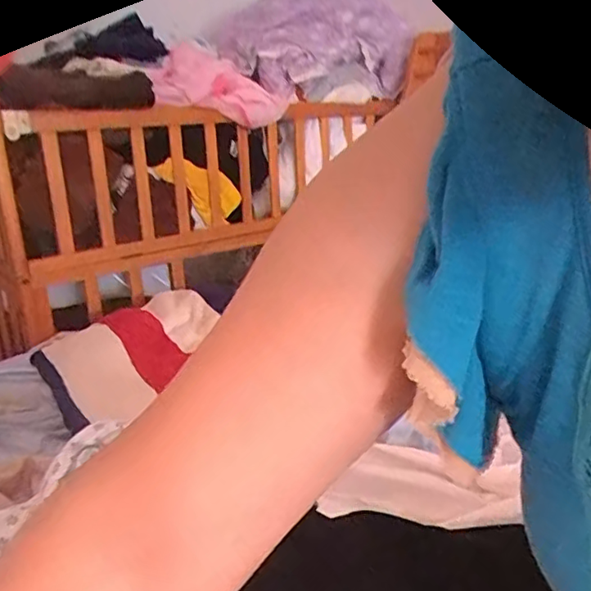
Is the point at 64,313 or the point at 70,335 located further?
the point at 64,313

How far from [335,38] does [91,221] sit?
822mm

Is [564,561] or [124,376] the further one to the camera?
[124,376]

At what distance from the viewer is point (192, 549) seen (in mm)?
272

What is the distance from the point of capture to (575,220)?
8.04 inches

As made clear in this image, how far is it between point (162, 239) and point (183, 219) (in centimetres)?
7.0

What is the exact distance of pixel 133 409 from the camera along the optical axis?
3.573ft

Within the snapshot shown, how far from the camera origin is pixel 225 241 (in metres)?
1.420

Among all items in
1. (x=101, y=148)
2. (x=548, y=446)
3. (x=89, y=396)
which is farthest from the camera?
(x=101, y=148)

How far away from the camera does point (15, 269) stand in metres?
1.228

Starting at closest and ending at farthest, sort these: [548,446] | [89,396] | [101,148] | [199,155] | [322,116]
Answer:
1. [548,446]
2. [89,396]
3. [101,148]
4. [199,155]
5. [322,116]

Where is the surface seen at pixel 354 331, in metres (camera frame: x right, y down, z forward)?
(0.024, 0.015, 0.239)

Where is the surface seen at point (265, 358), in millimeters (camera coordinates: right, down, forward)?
(-13, 28, 260)

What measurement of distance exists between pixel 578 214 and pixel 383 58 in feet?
5.307

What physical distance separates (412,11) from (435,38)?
5.32 inches

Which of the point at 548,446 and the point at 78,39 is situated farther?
the point at 78,39

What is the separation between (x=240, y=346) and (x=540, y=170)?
0.480 ft

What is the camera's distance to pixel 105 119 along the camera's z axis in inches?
48.23

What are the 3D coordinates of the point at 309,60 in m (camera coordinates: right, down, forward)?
(0.037, -0.637, 1.578)

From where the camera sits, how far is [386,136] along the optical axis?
0.833ft

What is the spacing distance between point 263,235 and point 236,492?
1.223m

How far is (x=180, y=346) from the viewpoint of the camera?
1.098 m

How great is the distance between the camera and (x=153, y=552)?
0.273 meters
